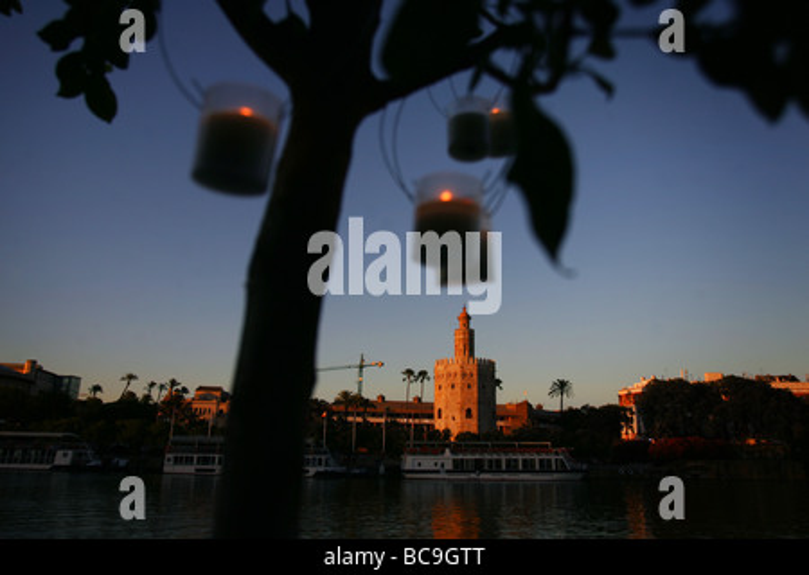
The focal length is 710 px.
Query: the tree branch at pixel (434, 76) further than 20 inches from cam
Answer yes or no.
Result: Yes
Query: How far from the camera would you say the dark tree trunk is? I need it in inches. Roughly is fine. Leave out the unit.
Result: 21
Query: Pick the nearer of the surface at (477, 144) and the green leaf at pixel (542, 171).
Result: green leaf at pixel (542, 171)
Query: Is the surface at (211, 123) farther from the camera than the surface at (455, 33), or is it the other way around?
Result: surface at (211, 123)
